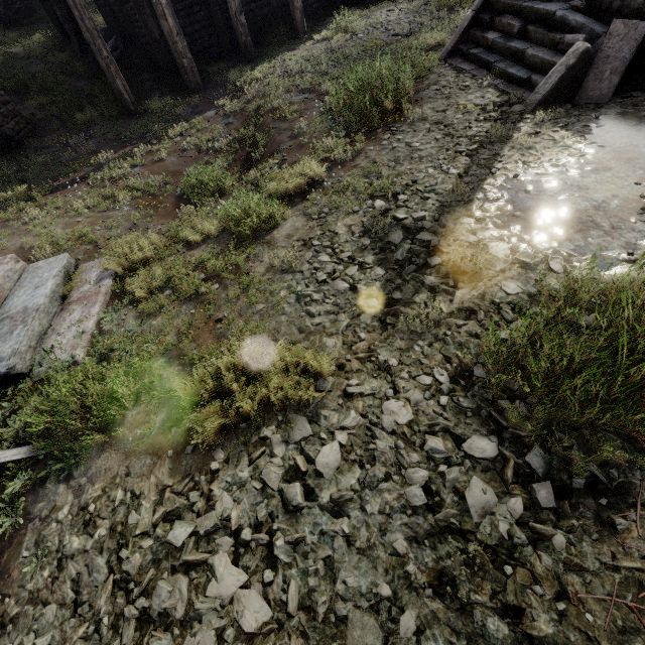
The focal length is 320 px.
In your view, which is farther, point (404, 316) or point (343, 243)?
point (343, 243)

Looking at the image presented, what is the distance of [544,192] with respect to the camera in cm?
432

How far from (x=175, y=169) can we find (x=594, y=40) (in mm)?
8950

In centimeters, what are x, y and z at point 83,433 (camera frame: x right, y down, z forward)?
(-259, 121, 349)

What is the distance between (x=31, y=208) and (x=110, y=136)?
3990 mm

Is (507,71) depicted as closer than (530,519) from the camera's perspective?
No

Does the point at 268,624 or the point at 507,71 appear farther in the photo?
the point at 507,71

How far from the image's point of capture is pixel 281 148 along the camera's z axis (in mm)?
7254

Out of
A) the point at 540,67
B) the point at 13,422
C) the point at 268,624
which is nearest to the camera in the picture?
the point at 268,624

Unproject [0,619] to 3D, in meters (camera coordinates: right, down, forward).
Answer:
(-2.58, 2.38, 2.58)

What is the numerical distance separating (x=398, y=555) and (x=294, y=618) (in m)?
0.82

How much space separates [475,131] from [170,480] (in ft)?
22.5

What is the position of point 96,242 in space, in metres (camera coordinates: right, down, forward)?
(-4.55, -1.61, 6.49)

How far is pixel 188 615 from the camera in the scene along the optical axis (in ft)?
7.66

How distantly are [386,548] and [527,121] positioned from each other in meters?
6.69

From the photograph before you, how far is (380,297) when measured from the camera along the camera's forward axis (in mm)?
3801

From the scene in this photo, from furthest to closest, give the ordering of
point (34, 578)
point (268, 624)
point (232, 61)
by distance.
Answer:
point (232, 61)
point (34, 578)
point (268, 624)

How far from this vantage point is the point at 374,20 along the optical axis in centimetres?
1170

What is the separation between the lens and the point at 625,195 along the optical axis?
13.1 feet

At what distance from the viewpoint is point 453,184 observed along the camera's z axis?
4.85 m

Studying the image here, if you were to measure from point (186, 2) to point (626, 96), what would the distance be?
14.3m

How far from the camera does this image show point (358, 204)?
195 inches

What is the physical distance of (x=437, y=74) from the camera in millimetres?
7602
